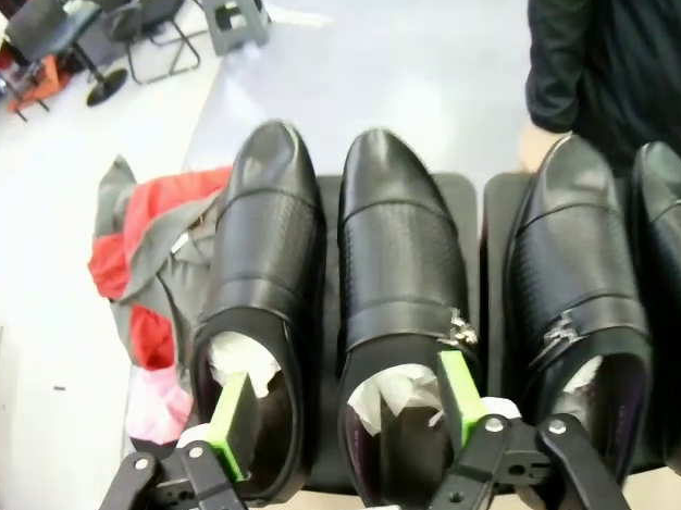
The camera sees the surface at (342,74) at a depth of 6.0 feet.
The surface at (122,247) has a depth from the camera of 2.2 feet.
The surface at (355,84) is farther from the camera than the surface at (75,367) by 1.2 feet.
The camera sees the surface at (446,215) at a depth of 0.8 feet.
